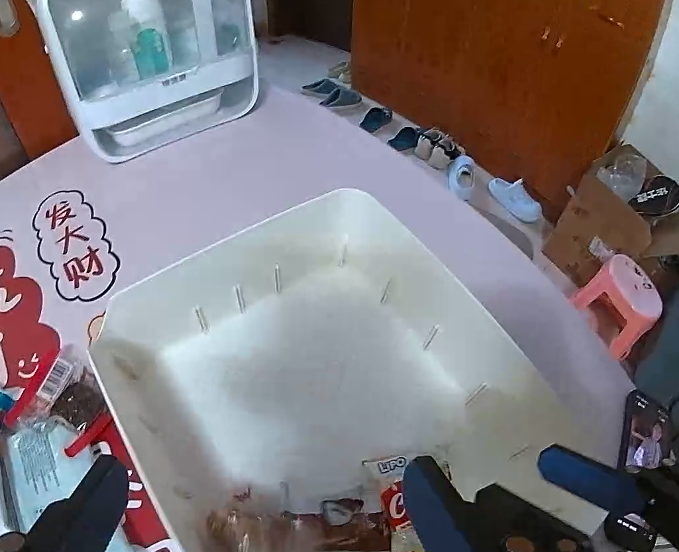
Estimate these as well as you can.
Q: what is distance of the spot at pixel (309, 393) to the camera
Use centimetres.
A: 31.0 cm.
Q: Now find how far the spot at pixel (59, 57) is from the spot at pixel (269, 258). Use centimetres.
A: Roughly 34.6 cm.
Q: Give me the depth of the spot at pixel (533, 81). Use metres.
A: Roughly 1.384 m from the viewpoint.
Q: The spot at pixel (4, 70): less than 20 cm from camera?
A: No
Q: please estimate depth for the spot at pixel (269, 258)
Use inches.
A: That's 13.0 in.
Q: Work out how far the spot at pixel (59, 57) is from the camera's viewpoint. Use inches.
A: The camera is 13.1 in from the spot at pixel (59, 57).
